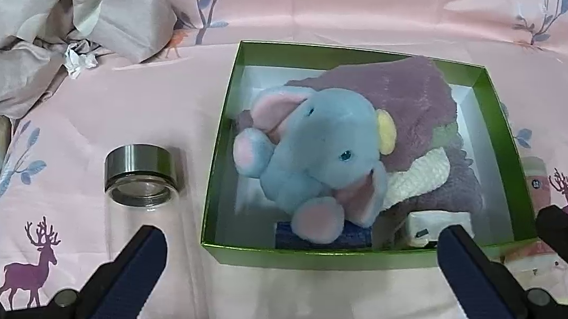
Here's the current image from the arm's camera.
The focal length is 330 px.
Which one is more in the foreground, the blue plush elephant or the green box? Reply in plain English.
Out of the blue plush elephant and the green box, closest to the camera is the blue plush elephant.

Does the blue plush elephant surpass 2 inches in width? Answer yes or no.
Yes.

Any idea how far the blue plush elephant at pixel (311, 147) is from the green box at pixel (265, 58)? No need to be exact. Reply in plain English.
The green box at pixel (265, 58) lies at a distance from the blue plush elephant at pixel (311, 147) of about 6 inches.

